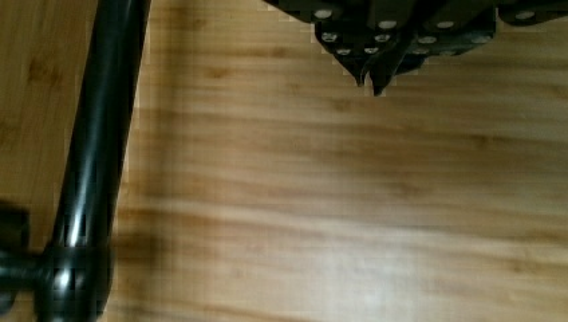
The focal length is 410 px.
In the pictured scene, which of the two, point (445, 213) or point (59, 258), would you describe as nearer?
point (59, 258)

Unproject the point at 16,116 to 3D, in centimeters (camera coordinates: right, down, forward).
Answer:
(-13.0, -1.9, 19.7)

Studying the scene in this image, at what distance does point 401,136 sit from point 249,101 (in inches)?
3.53

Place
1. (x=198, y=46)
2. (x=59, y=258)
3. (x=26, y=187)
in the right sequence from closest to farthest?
(x=59, y=258) < (x=26, y=187) < (x=198, y=46)

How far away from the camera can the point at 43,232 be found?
217 mm

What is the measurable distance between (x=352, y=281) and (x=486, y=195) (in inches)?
3.24

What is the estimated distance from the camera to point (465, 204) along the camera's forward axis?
0.705 feet

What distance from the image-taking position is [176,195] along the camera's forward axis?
244 millimetres

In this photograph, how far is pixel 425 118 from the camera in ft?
0.74

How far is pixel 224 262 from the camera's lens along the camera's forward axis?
9.15 inches

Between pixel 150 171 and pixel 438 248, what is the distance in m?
0.17

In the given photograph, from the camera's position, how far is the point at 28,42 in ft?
0.66

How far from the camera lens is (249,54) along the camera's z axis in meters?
0.25

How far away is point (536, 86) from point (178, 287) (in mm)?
223

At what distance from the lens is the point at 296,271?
0.23 m

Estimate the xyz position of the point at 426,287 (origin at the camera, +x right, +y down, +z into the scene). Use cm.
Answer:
(7.0, 6.7, 21.2)

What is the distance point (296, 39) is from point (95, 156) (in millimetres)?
132

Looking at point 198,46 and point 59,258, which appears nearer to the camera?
point 59,258

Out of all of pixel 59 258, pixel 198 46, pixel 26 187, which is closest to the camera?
pixel 59 258

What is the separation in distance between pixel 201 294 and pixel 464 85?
0.18m

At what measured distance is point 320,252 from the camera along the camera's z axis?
0.22 m

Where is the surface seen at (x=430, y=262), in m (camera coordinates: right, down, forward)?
(0.072, 0.054, 0.214)
